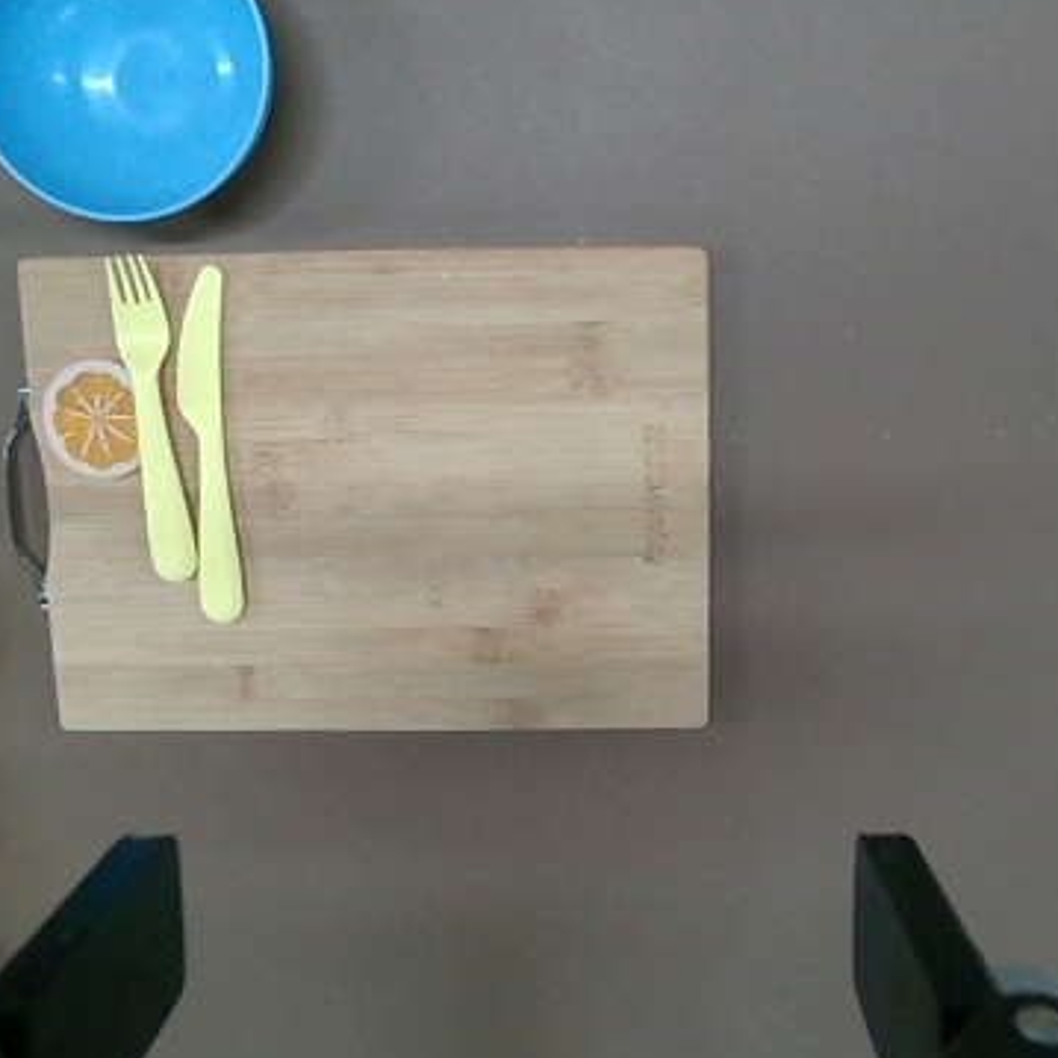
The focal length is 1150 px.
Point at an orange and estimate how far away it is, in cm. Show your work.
Location: (89, 414)
Opposite edges: (89, 361), (89, 475)
Span in the image = 475 - 361 = 114 px
True span ≈ 5.6 cm
Distance = focal length · true span / span in the image = 1150 · 5.6 / 114 = 56.5 cm
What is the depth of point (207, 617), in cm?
56.9
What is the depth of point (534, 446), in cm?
55.4
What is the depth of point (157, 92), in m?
0.534
